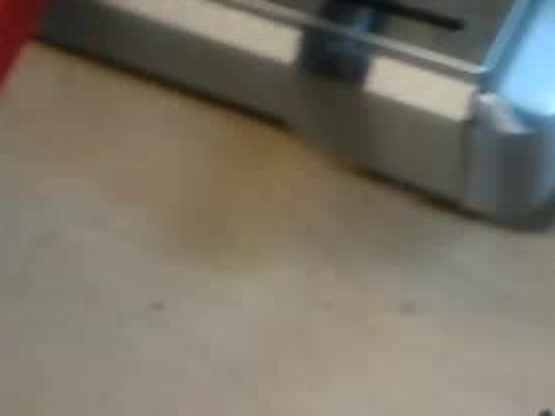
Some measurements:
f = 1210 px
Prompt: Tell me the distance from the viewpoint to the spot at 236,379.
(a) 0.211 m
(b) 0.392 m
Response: (b) 0.392 m

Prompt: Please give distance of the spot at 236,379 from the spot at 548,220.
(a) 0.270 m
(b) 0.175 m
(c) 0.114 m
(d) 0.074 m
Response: (c) 0.114 m

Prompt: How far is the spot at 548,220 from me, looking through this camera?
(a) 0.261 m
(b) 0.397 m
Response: (b) 0.397 m

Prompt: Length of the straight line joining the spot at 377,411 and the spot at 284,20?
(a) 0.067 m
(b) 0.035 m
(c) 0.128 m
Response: (c) 0.128 m

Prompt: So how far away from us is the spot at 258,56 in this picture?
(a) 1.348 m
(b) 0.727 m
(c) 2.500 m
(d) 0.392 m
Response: (d) 0.392 m

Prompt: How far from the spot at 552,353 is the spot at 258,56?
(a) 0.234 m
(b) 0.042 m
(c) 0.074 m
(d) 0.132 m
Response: (d) 0.132 m

